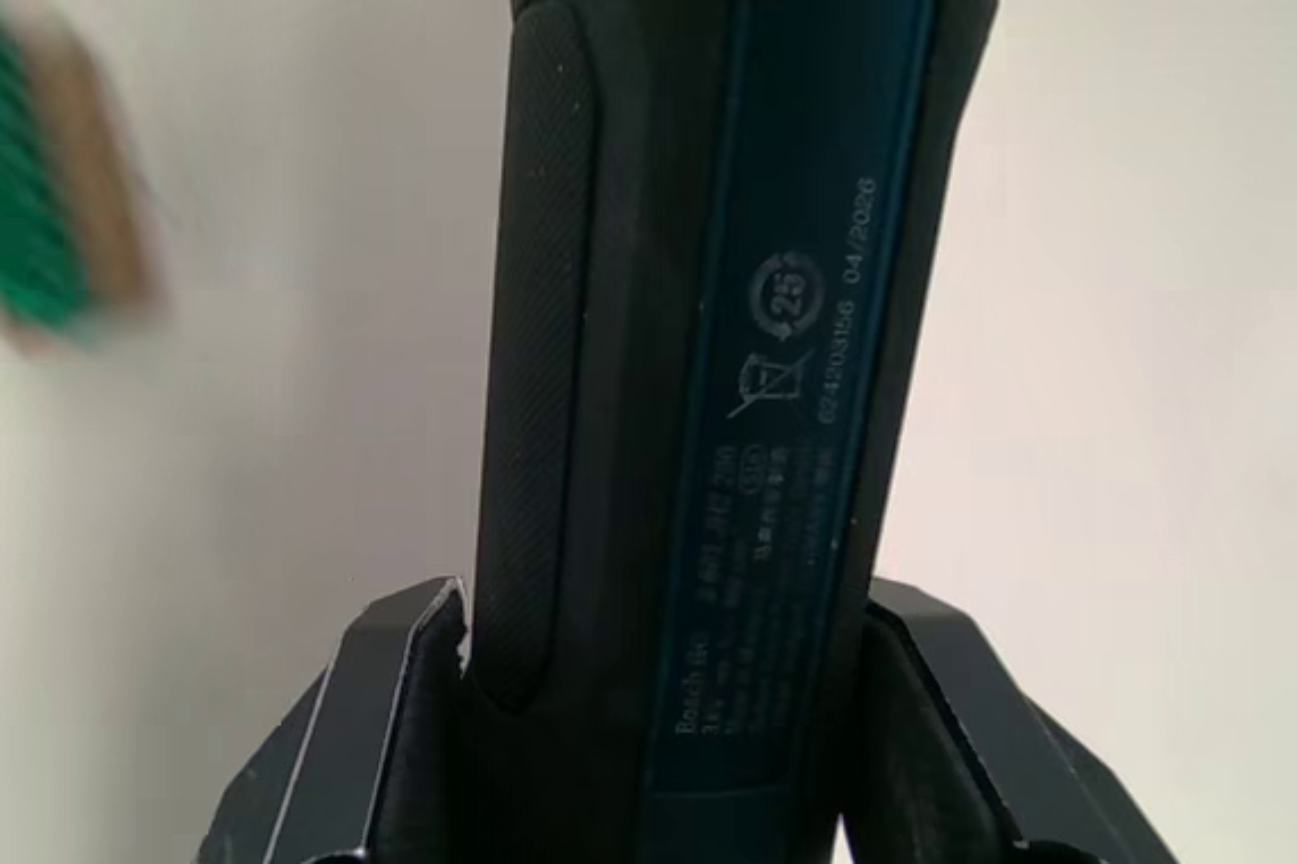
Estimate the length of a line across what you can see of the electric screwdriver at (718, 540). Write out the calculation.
Actual size ≈ 3.1 cm
Opposite edges: (480, 522), (871, 553)
Apparent size = √((871 - 480)² + (553 - 522)²) = 392 px
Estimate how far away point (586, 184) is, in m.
0.063
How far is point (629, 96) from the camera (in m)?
0.060
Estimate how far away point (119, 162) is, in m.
0.138
